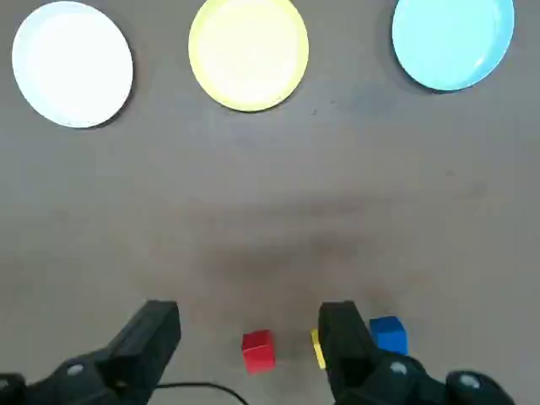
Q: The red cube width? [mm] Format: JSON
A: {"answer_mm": 55}
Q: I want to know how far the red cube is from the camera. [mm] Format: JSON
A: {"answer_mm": 553}
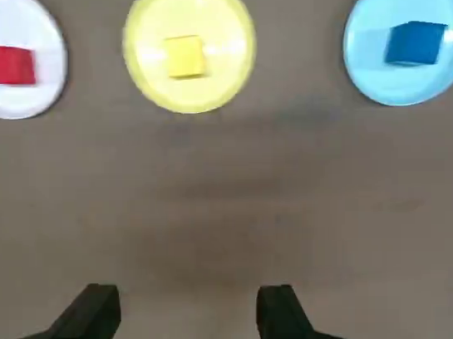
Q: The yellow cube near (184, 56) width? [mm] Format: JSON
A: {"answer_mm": 49}
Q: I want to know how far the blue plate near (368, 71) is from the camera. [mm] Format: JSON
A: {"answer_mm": 480}
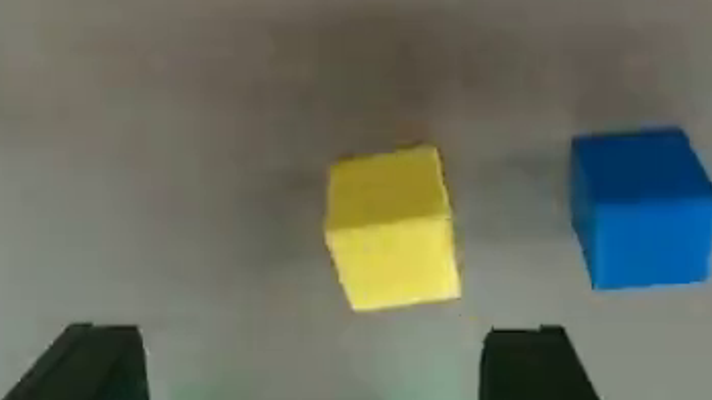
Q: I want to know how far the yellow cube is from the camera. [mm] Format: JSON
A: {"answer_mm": 325}
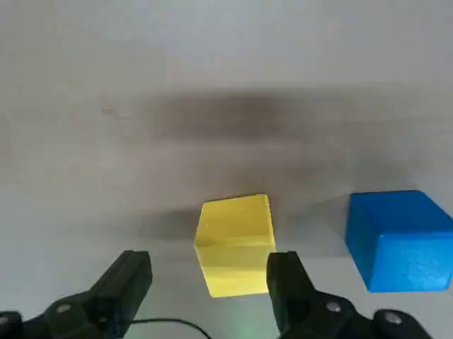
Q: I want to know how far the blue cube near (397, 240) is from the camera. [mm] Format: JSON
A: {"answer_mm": 158}
